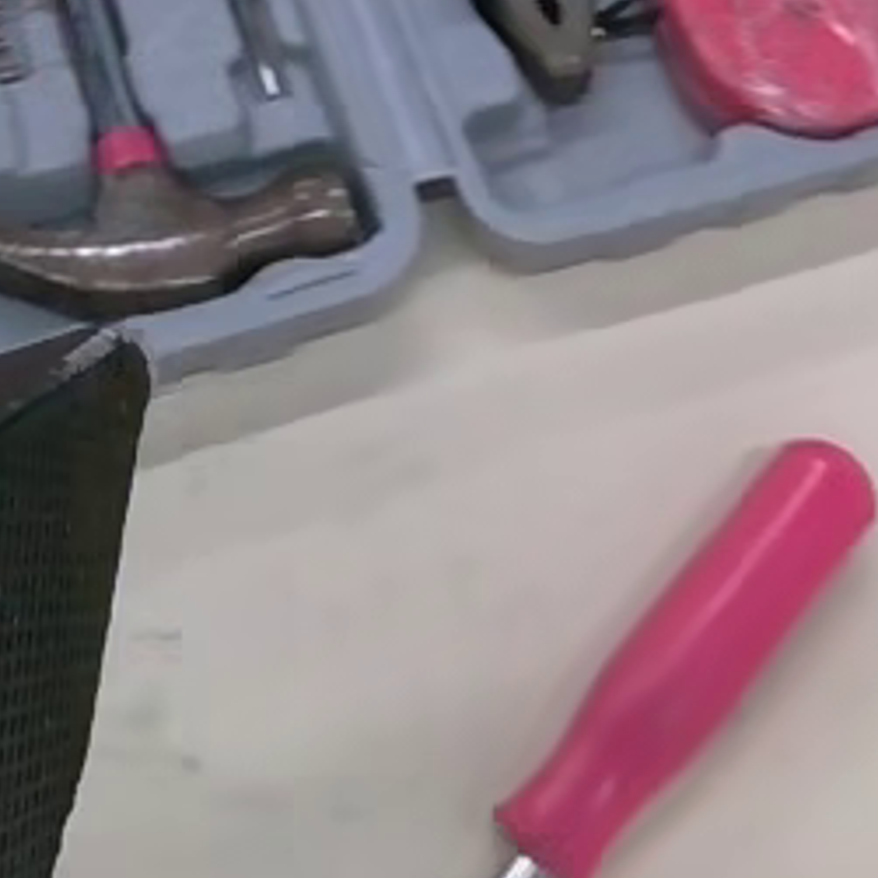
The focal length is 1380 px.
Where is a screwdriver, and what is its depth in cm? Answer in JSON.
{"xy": [683, 666], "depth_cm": 22.0}
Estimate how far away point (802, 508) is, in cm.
23.1
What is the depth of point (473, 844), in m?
0.221
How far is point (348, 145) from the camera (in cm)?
25.4
